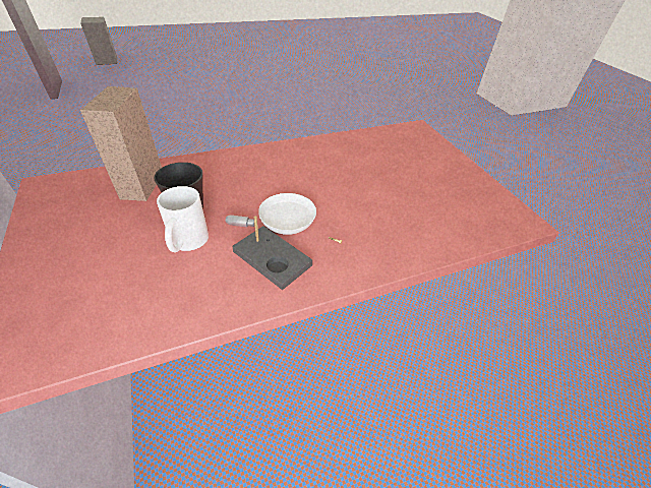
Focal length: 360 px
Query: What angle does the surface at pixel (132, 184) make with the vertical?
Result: 0 deg
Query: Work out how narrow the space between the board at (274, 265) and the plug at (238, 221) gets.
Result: 0.018 m
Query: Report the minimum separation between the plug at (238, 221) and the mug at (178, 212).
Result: 0.036 m
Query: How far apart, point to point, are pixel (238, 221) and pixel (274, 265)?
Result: 0.120 m
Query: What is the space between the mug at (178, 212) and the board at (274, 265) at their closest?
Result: 0.056 m
